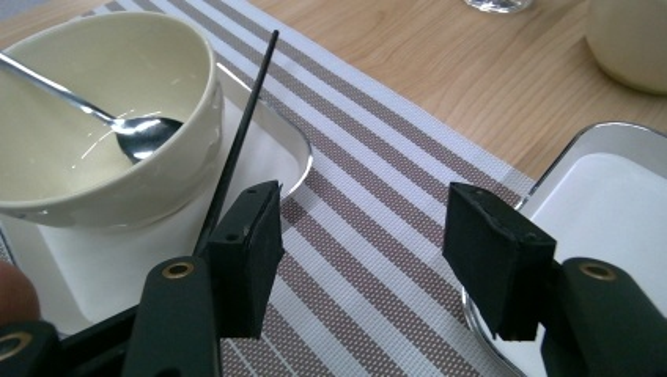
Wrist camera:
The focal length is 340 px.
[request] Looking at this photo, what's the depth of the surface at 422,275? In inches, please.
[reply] ~6.6 inches
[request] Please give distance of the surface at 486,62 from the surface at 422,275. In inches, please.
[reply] ~6.8 inches
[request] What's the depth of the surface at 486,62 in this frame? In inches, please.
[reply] ~9.8 inches
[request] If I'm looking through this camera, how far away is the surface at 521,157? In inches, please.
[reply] ~8.0 inches
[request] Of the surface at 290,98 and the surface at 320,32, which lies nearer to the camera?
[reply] the surface at 290,98
